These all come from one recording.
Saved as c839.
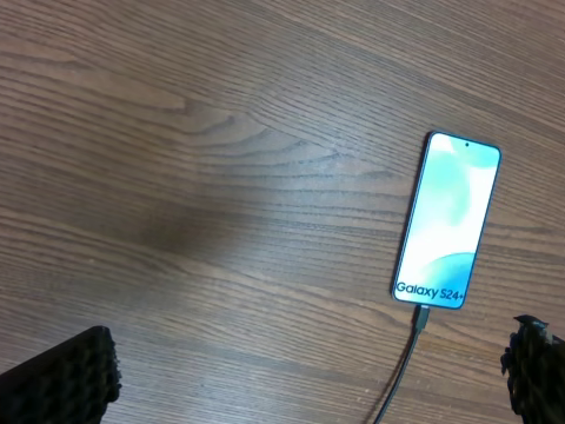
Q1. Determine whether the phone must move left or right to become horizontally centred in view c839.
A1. Left.

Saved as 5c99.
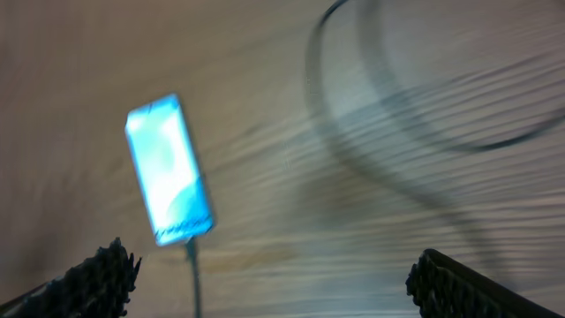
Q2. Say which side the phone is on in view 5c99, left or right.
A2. Left.

